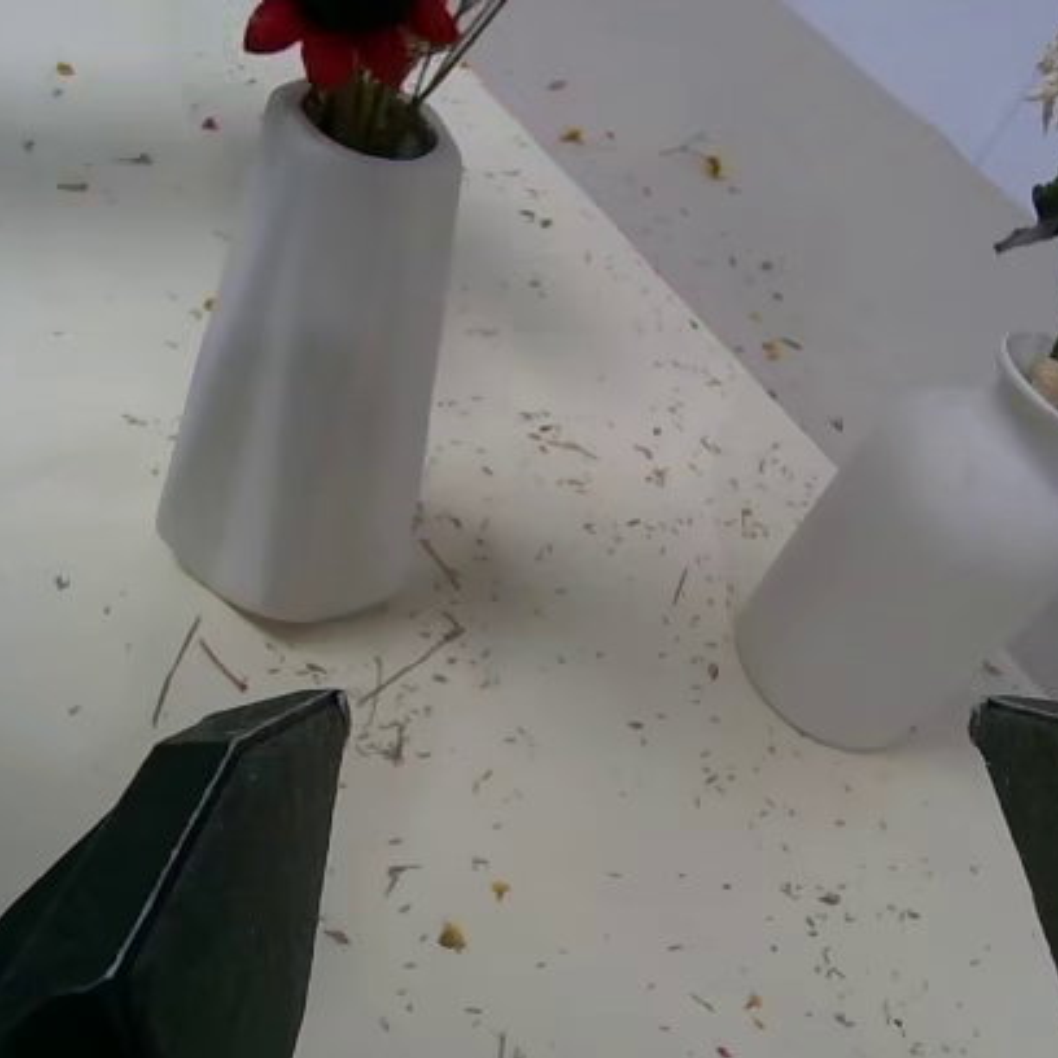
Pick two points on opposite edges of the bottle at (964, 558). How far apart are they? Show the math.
True size ≈ 7.5 cm
Opposite edges: (840, 470), (1041, 613)
Size in pixels = √((1041 − 840)² + (613 − 470)²) = 247 px
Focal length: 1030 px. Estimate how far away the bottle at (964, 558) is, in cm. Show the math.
Distance from the camera = focal length × true size ÷ size in pixels = 1030 × 7.5 ÷ 247 = 31.3 cm
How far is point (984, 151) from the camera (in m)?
0.76
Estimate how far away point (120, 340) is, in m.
0.36
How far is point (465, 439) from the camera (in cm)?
39.7
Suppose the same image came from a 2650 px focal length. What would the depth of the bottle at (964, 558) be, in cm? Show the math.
Distance from the camera = focal length × true size ÷ size in pixels = 2650 × 7.5 ÷ 247 = 80.5 cm
